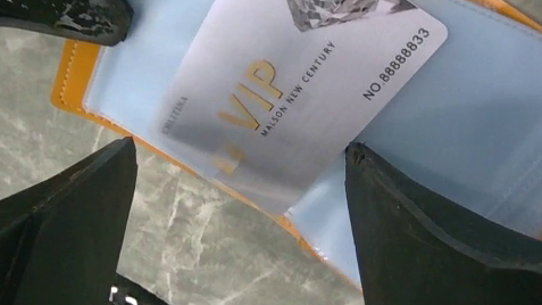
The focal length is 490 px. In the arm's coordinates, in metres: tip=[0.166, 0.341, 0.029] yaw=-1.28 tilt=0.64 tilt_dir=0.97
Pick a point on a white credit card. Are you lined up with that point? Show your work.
White credit card: at (313, 43)
Where the gripper would land, going straight down: (244, 144)
Error right in the picture ≈ 0.021 m
Error up in the picture ≈ 0.035 m
Picture right, in the arm's axes = (cos(yaw), sin(yaw)) = (cos(-1.28), sin(-1.28)) = (0.287, -0.958)
Picture up, in the arm's axes = (-sin(yaw), cos(yaw)) = (0.958, 0.287)
Move = error right × picture right + error up × picture up = 0.021 × (0.287, -0.958) + 0.035 × (0.958, 0.287) = (0.040, -0.010) m
New position = tip + move = (0.166, 0.341) + (0.040, -0.010) = (0.206, 0.331) m
Distance to move = √(0.040² + (-0.010)²) = 0.041 m
Lined up (within 0.02 m)? 0.041 ≥ 0.02, so no
